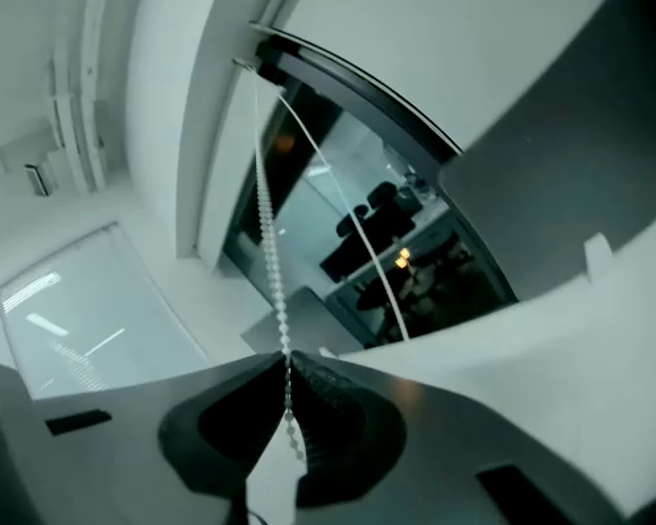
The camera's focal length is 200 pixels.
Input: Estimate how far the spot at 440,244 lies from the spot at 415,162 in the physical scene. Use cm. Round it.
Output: 133 centimetres
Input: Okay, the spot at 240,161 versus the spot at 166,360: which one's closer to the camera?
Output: the spot at 240,161
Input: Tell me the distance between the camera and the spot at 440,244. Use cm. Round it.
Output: 164 centimetres
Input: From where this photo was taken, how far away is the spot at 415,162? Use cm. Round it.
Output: 52 centimetres
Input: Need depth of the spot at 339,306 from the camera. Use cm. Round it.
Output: 193 centimetres
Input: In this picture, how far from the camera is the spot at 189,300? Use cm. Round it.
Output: 116 centimetres
